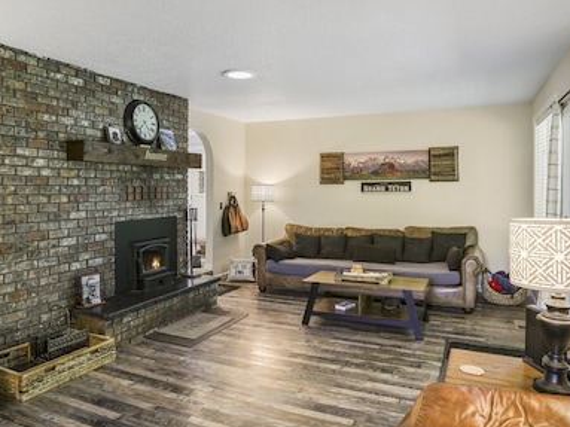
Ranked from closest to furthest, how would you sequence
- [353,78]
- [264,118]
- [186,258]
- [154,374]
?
[154,374], [353,78], [186,258], [264,118]

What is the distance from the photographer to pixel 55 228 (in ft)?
11.8

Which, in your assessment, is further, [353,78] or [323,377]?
[353,78]

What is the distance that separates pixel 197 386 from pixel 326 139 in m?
4.47

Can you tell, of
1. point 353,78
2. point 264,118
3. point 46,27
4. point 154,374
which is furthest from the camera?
point 264,118

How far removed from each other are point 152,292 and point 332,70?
274 cm

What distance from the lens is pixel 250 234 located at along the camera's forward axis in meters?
7.25

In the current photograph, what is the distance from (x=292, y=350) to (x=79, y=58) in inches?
119

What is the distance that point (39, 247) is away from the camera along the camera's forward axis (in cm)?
345

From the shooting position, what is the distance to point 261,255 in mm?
6053

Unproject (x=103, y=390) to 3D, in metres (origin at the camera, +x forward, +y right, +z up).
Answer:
(3.04, -1.25, -1.21)

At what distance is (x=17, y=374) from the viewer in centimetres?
285

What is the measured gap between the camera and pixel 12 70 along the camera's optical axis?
3.15 meters

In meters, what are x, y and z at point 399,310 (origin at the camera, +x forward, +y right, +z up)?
(4.96, 1.21, -1.02)

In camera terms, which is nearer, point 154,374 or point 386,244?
point 154,374

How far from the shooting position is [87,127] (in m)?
3.83

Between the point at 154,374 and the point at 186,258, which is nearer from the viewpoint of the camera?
the point at 154,374

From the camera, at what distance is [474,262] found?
515 centimetres

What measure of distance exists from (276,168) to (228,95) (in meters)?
2.25

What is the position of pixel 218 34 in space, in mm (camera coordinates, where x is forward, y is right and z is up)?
(2957, -465, 1231)

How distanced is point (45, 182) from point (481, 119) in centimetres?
526

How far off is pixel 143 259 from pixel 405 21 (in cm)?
330

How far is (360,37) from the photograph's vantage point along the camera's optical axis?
3.09m
